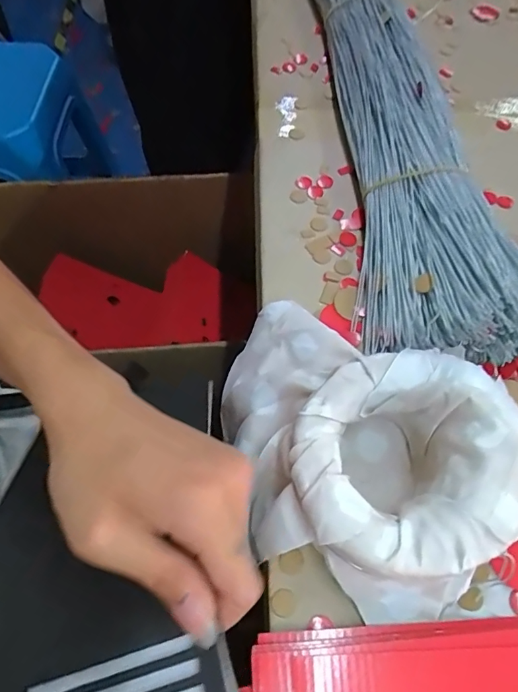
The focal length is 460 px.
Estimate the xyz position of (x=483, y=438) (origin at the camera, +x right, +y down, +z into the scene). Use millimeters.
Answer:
(109, 45, 214)

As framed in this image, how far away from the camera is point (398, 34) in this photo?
43.3 cm

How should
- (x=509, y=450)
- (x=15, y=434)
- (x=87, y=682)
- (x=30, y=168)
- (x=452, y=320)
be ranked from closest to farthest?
1. (x=87, y=682)
2. (x=509, y=450)
3. (x=452, y=320)
4. (x=15, y=434)
5. (x=30, y=168)

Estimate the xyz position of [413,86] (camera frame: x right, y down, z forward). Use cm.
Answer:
(12.8, -21.1, 39.8)

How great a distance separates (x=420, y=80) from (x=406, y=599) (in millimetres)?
386

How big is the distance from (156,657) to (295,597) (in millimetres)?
83

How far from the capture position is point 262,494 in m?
0.26

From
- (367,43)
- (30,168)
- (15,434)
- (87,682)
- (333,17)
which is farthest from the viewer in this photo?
(30,168)

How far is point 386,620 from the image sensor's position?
0.741ft

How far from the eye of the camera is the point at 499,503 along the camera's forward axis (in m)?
0.20

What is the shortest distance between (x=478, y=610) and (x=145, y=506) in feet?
0.62

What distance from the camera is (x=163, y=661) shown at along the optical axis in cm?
18.0

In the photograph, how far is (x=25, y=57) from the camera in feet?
3.37

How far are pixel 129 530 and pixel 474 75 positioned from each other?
568mm

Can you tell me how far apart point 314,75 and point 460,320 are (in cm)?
32.4

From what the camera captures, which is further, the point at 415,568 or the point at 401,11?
the point at 401,11

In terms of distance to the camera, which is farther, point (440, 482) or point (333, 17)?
point (333, 17)

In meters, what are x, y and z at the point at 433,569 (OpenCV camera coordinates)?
(0.078, 0.100, 0.193)

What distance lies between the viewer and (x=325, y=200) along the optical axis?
0.39 meters

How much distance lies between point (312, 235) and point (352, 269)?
0.141ft

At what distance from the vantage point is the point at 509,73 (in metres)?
0.50

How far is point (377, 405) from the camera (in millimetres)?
244
